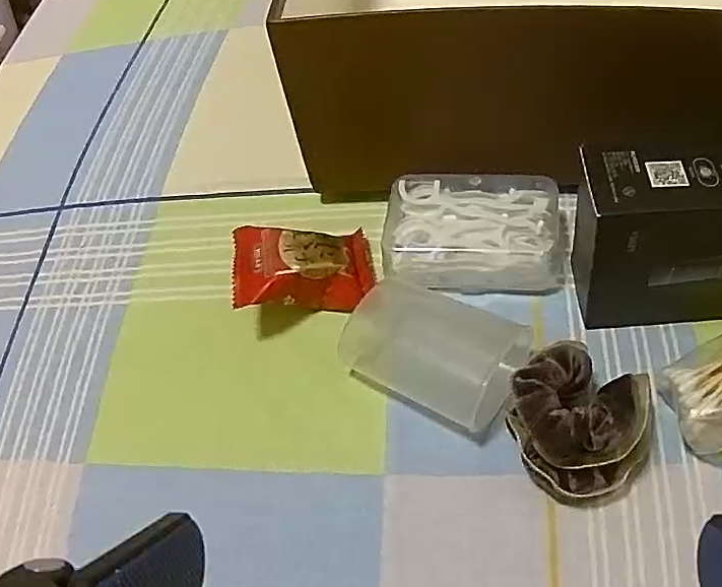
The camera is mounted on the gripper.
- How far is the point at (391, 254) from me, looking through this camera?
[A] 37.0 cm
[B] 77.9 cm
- [A]
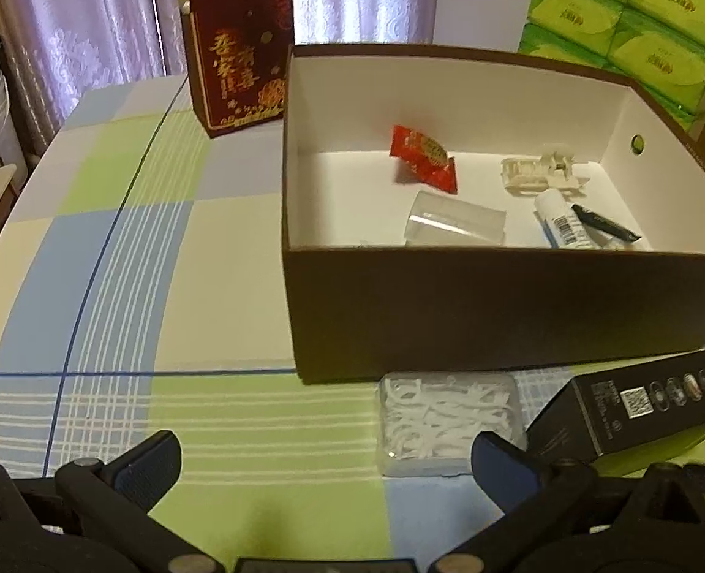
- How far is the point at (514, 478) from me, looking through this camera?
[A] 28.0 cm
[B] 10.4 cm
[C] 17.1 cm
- [B]
